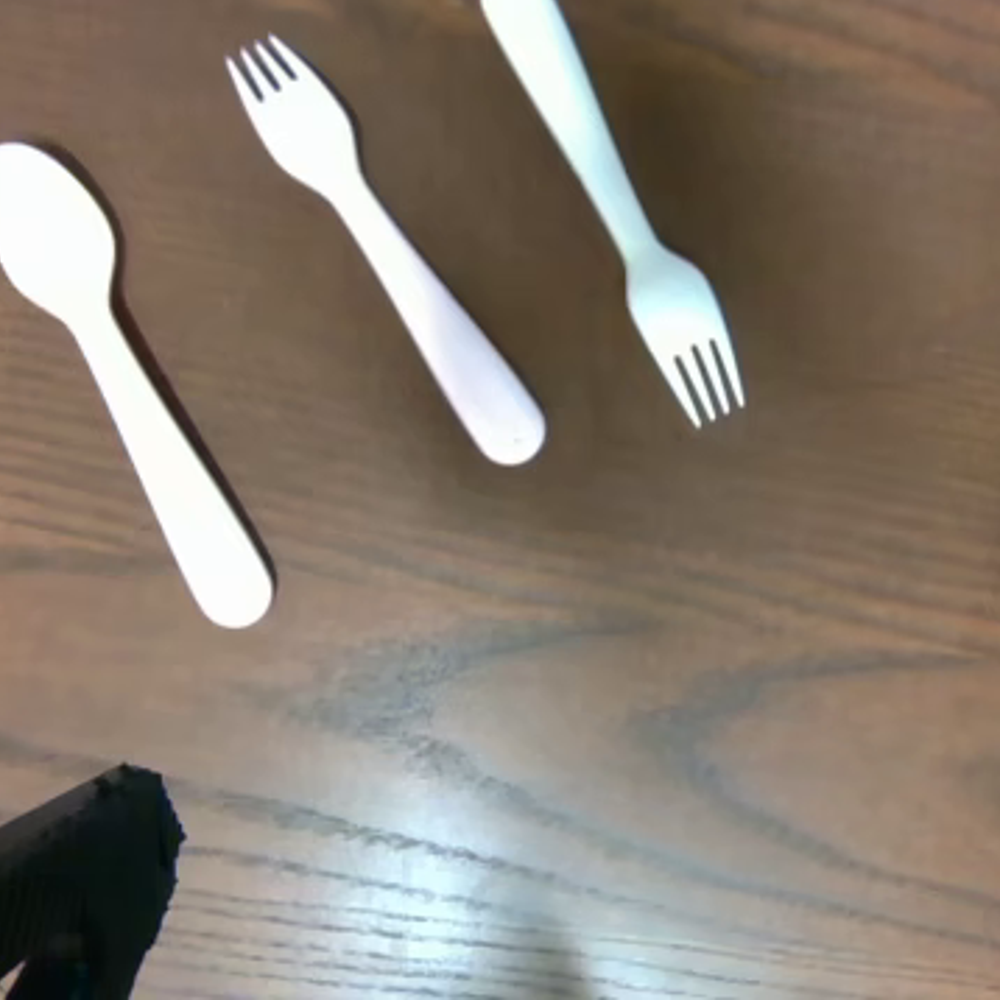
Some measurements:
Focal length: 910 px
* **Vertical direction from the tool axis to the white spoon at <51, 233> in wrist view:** up
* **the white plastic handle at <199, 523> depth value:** 11 inches
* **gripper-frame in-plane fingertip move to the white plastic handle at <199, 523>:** left 5 inches and down 2 inches
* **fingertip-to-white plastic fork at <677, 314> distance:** 8 inches
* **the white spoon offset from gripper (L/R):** left 7 inches
